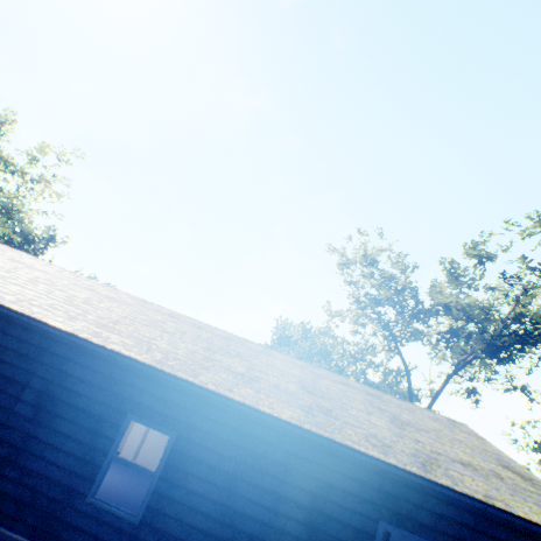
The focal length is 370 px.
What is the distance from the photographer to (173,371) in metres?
6.19

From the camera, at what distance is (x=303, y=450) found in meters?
6.89

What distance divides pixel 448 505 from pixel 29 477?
7.63 metres

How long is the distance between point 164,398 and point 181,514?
6.72 feet

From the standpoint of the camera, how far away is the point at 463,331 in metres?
26.0

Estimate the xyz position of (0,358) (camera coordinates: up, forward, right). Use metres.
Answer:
(-1.82, 7.32, -5.46)

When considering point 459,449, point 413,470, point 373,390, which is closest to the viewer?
point 413,470

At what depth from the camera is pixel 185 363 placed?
6.98m

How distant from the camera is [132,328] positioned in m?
8.21

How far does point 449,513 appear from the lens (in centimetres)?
658

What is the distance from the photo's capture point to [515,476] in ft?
25.2

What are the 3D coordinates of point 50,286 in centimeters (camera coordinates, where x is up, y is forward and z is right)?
(-47, 950, -570)

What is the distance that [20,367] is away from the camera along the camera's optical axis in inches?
286

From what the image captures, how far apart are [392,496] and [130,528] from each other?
15.5ft

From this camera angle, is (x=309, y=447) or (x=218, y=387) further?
(x=309, y=447)

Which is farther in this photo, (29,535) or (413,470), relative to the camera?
(29,535)

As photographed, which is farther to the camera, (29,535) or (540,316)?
(540,316)

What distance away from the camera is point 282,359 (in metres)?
11.4

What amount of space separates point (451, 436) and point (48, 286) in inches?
430

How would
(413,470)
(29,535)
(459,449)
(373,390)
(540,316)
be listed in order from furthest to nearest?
(540,316), (373,390), (459,449), (29,535), (413,470)

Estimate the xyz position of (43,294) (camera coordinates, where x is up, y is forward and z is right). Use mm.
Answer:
(-592, 8295, -5140)

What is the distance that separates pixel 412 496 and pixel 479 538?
129cm

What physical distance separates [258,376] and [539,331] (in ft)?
88.6
